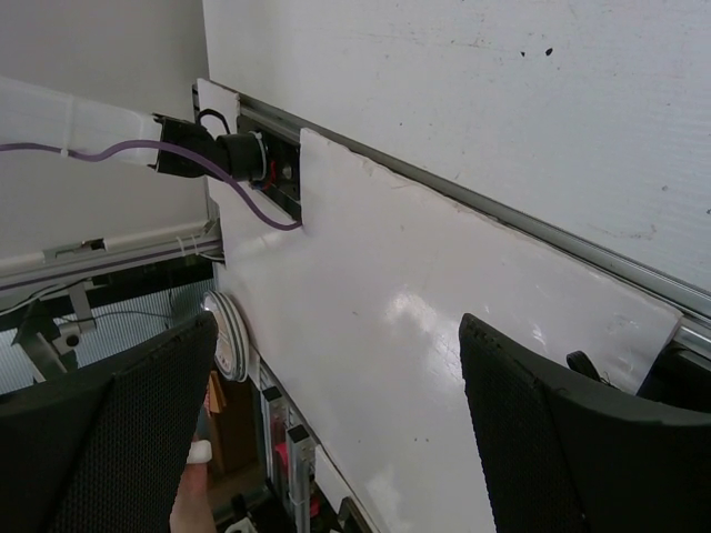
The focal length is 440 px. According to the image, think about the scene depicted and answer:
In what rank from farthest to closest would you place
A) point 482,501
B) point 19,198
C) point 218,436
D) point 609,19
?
point 218,436 → point 19,198 → point 482,501 → point 609,19

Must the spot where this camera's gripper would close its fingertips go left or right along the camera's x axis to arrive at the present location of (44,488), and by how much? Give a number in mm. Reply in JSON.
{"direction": "left", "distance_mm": 42}

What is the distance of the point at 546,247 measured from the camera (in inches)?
10.62

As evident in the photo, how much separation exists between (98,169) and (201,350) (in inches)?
30.95

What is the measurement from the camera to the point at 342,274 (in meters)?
0.502

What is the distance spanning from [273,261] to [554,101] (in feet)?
1.647

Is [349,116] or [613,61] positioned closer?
[613,61]

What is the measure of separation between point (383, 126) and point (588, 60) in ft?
0.604

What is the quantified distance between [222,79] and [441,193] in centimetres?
50.3

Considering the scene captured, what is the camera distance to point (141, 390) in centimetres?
9.6

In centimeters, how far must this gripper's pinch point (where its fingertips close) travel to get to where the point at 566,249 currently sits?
18.2

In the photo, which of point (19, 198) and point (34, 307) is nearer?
point (19, 198)

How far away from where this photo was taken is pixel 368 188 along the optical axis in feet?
1.359

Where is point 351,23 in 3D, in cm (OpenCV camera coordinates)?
(-0.4, -22.1, 38.2)

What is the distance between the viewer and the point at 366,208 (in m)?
0.426

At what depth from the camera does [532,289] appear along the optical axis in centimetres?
28.4

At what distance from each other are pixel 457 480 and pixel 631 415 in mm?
392

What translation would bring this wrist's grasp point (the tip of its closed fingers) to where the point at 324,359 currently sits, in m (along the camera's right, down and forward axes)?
(-0.037, 0.105, 0.463)

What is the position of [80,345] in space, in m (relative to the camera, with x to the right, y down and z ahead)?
(-0.670, 0.177, 1.049)

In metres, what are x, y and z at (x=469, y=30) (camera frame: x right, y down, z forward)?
(0.074, -0.159, 0.282)

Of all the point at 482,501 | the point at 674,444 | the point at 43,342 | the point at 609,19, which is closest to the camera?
the point at 674,444

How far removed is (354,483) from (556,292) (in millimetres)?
484

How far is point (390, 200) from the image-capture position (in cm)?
39.0

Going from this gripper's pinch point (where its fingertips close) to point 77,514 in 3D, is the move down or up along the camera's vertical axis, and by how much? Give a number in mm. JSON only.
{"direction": "down", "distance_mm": 26}

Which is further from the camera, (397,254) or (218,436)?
(218,436)

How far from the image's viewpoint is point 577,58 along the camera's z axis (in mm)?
230

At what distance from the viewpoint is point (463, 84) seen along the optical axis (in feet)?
0.973
